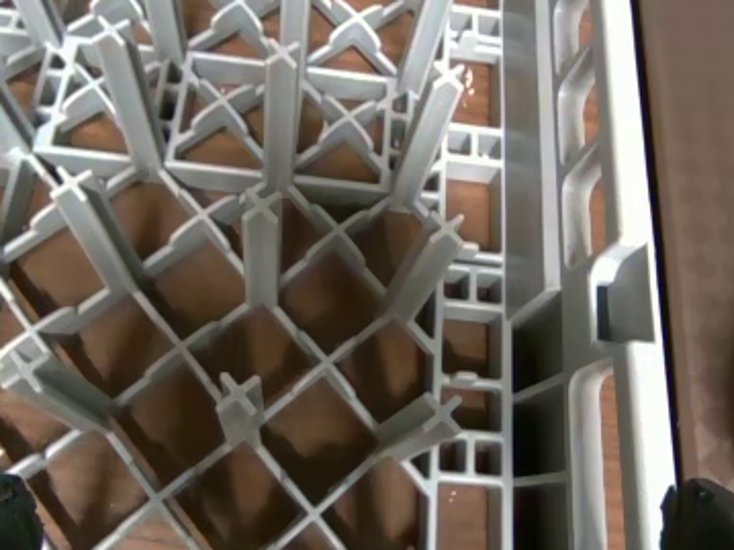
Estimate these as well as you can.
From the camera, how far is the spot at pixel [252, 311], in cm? It's 26.3cm away.
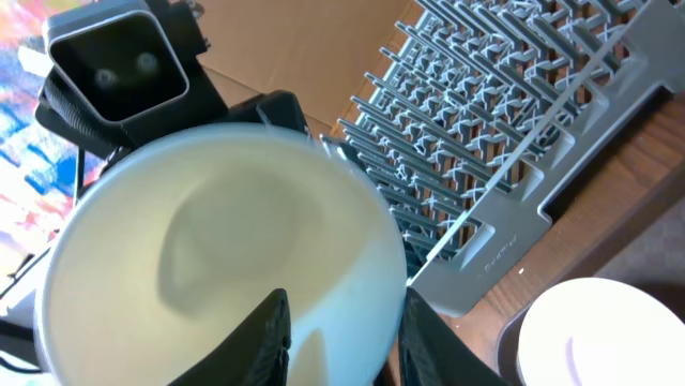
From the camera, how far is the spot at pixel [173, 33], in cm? It's 15.4cm away.
